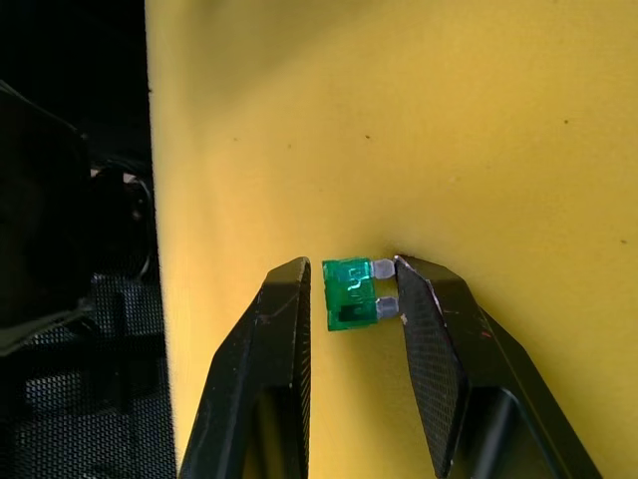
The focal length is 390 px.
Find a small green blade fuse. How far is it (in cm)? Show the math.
Location: (353, 303)
Opposite edges: (357, 257), (364, 326)
Apparent size = √((364 - 357)² + (326 - 257)²) = 69 px
True size ≈ 1.7 cm
Distance = focal length × true size / apparent size = 390 × 1.7 / 69 = 9.6 cm
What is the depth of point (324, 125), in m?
0.11
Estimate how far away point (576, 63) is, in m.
0.07
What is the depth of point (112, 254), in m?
0.25
